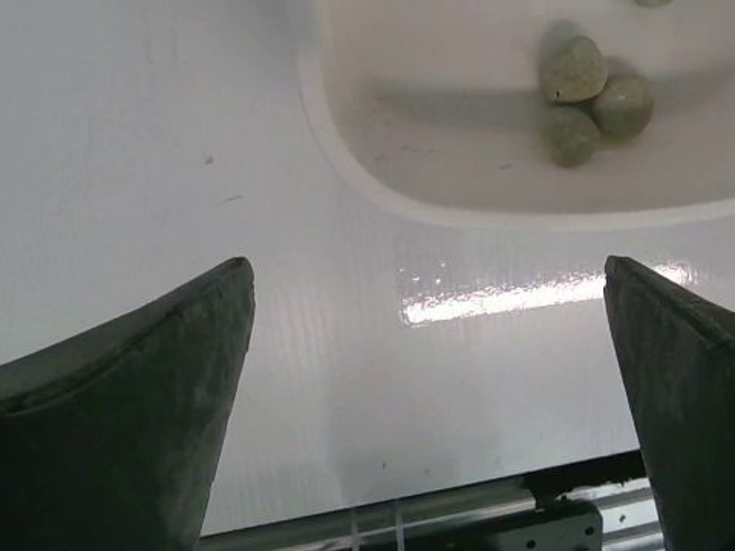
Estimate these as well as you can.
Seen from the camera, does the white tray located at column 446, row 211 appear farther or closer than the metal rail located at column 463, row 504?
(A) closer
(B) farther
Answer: A
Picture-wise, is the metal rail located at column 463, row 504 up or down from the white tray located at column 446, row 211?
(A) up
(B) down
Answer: B
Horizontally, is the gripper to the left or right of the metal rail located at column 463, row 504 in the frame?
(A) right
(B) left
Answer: B
